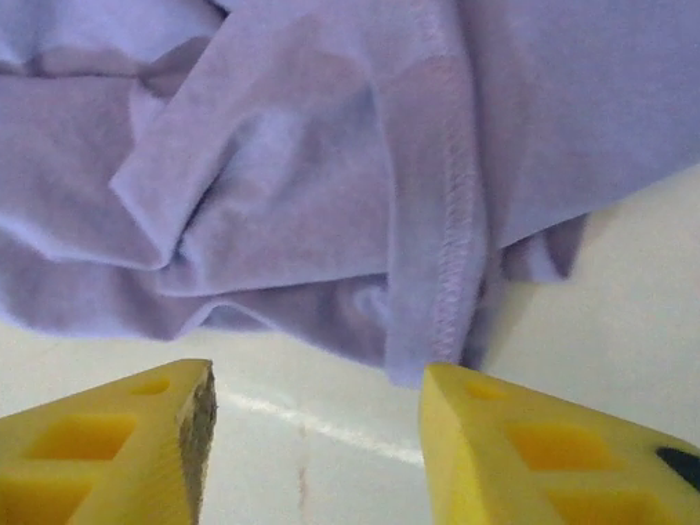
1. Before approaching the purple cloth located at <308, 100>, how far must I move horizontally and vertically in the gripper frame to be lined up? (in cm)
left: 0.3 cm, then up: 2.9 cm
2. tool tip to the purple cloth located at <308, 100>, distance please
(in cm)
7.8 cm
